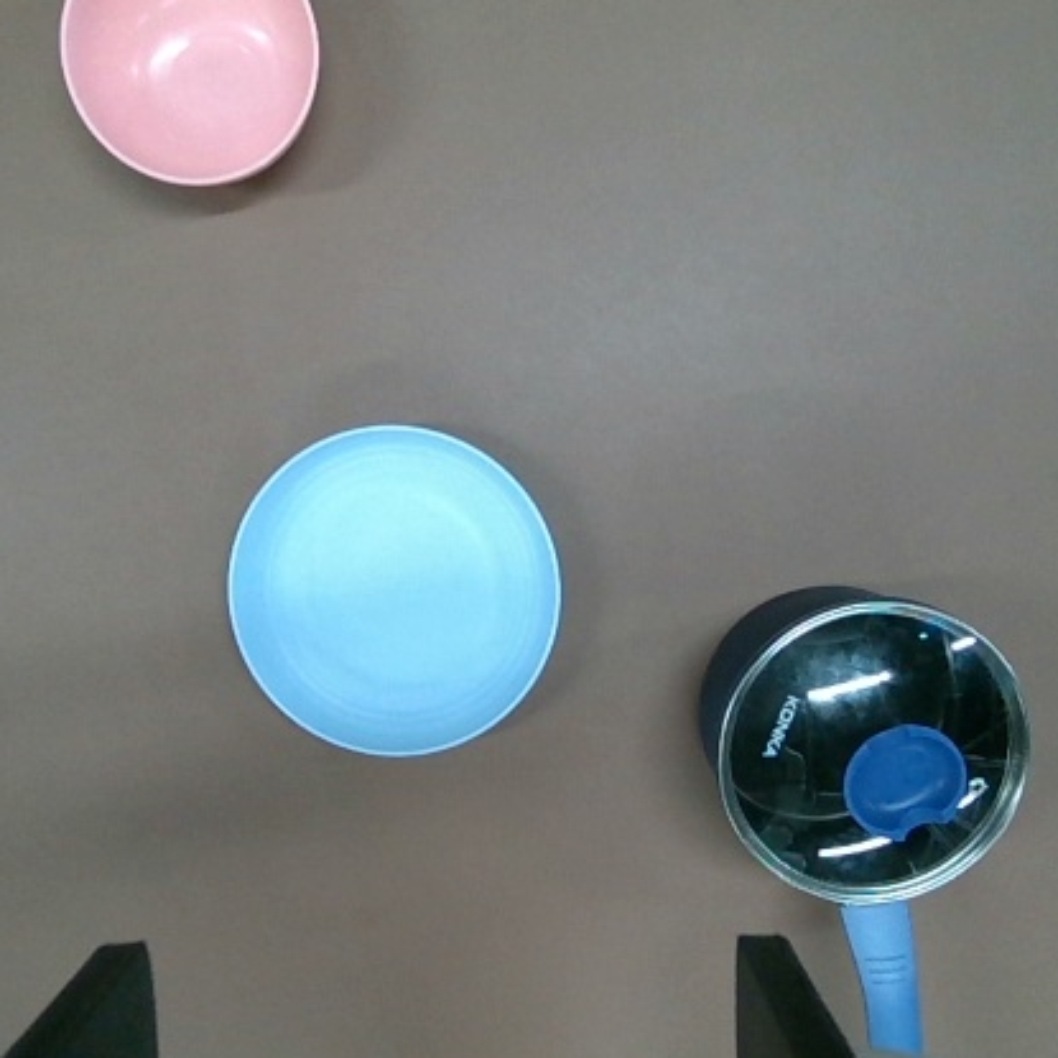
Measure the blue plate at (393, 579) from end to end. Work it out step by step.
Physical size ≈ 20.0 cm
Edge pixels: (230, 591), (559, 591)
Size in pixels = 559 − 230 = 329 px
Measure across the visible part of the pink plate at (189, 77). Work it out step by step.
Physical size ≈ 13.5 cm
Edge pixels: (67, 84), (314, 84)
Size in pixels = 314 − 67 = 247 px
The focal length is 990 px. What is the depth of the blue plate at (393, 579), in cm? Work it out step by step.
Distance = focal length × physical size / size in pixels = 990 × 20.0 / 329 = 60.2 cm
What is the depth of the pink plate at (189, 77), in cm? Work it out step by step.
Distance = focal length × physical size / size in pixels = 990 × 13.5 / 247 = 54.1 cm
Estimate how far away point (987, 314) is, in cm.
59.0
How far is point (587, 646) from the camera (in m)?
0.625
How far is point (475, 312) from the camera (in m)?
0.593
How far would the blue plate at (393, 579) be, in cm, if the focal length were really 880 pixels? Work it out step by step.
Distance = focal length × physical size / size in pixels = 880 × 20.0 / 329 = 53.5 cm
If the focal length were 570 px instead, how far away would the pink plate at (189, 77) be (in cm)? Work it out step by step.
Distance = focal length × physical size / size in pixels = 570 × 13.5 / 247 = 31.2 cm
